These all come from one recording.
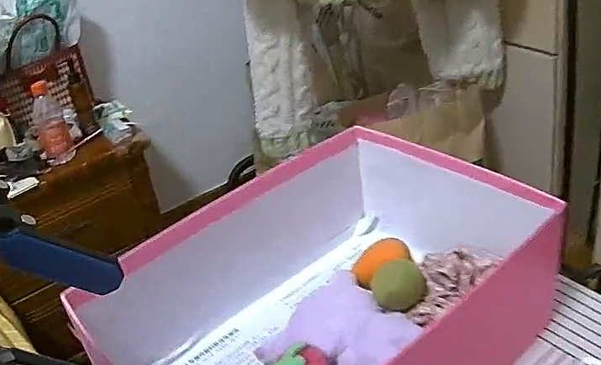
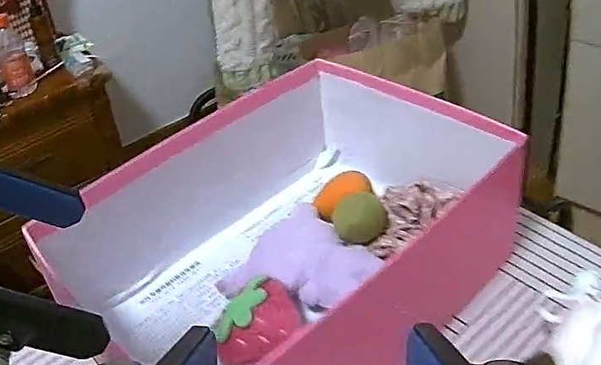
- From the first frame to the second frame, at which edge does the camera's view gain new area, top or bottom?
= bottom
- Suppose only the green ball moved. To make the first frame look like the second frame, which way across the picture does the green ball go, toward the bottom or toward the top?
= toward the top
